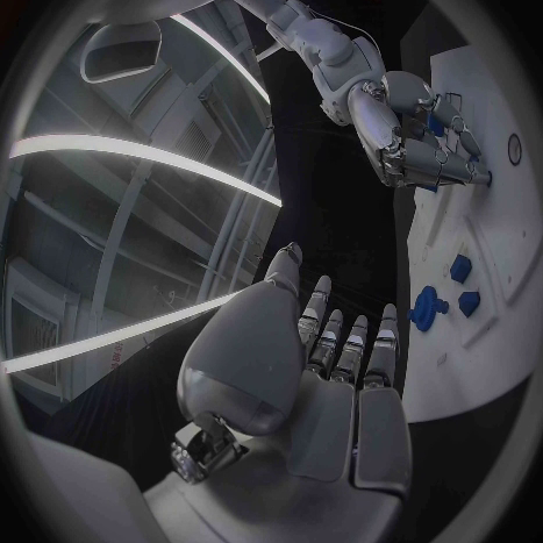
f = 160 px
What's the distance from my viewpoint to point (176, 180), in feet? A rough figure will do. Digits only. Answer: 6
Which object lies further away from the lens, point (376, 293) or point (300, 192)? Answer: point (300, 192)
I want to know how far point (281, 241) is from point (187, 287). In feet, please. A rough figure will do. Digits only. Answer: 6
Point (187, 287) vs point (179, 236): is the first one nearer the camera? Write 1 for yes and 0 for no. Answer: 0
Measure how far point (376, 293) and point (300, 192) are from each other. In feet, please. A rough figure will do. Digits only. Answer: 3
